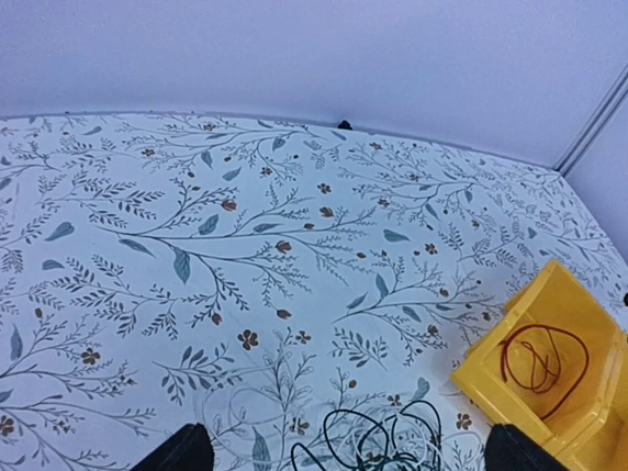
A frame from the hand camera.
**Question:** Compute the displacement from the fingertips to the yellow three-compartment bin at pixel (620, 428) in the end-effector frame.
(A) left by 33.1 cm, down by 24.6 cm, forward by 15.6 cm
(B) right by 33.1 cm, up by 24.6 cm, forward by 15.6 cm
(C) left by 33.1 cm, up by 24.6 cm, forward by 15.6 cm
(D) right by 33.1 cm, down by 24.6 cm, forward by 15.6 cm
**Answer:** D

**Question:** How far across, left or right, is the reddish coil from the jaws?
(A) left by 22.6 cm
(B) right by 22.6 cm
**Answer:** B

**Question:** how far away is the reddish coil from the camera in this shot
(A) 18.9 cm
(B) 35.9 cm
(C) 9.9 cm
(D) 68.3 cm
**Answer:** B

